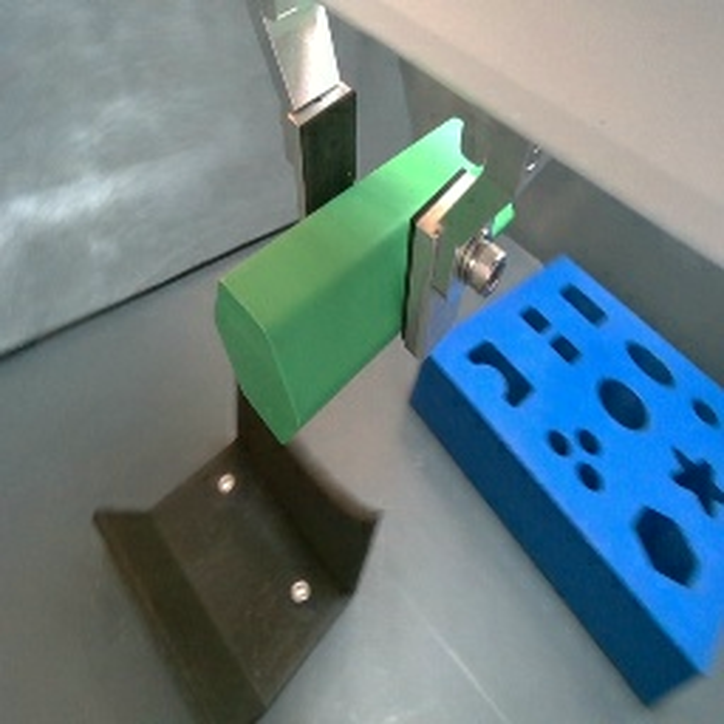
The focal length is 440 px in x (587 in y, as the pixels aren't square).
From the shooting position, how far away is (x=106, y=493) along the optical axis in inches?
11.48

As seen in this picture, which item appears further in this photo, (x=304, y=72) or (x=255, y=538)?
(x=255, y=538)

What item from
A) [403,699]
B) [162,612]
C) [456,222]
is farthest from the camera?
[403,699]

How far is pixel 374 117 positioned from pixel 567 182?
9.88 inches

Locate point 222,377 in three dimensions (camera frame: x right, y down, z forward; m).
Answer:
(-0.109, 0.010, 0.363)

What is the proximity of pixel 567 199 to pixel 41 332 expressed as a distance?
0.55 metres

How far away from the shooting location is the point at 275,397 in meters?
0.13

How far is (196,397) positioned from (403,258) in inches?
10.09

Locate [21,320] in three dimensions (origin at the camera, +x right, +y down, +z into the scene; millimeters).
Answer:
(-255, -24, 334)

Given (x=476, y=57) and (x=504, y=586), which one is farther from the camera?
(x=504, y=586)

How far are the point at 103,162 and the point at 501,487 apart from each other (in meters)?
0.39

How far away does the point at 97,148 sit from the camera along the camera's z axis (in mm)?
375

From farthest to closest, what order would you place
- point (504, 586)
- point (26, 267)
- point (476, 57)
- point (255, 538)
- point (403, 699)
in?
point (26, 267) > point (504, 586) > point (255, 538) > point (403, 699) > point (476, 57)

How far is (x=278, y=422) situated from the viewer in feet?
0.47

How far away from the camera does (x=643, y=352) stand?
415mm

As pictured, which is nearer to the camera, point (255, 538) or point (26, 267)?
point (255, 538)

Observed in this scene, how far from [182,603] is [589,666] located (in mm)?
262

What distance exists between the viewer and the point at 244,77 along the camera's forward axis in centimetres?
47.0

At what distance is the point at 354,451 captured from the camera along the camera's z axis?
34.9 centimetres

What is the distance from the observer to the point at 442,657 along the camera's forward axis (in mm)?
276

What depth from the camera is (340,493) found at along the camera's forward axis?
0.836ft

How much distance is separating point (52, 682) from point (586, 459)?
349 mm

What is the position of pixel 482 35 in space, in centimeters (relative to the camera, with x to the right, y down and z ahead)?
(2.1, -4.0, 7.1)
